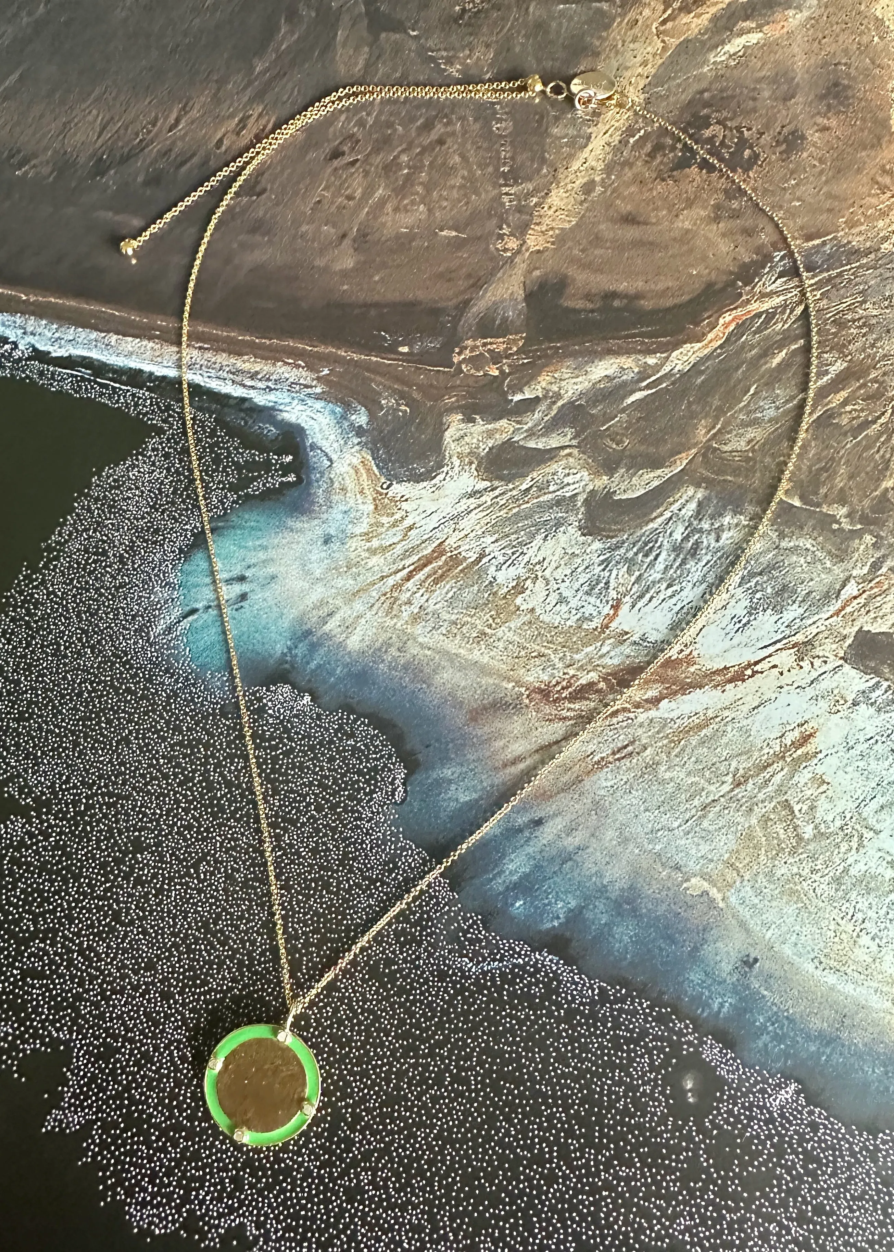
1. how long is the thing, the gold necklace
Report lengths in millimeters. Roughly is fine. Say it as you would aloud.
one hundred ninety-six millimetres
2. How wide is the circular pendant, so I know how far to open the claw? Report lengths in millimeters. Roughly is fine. Say it as you would aloud.
twenty-one millimetres
3. Tell me how far into the scene the gold necklace sits, measured from the camera. Report lengths in millimeters. Roughly is fine. Say it as you would aloud.
two hundred thirty-two millimetres
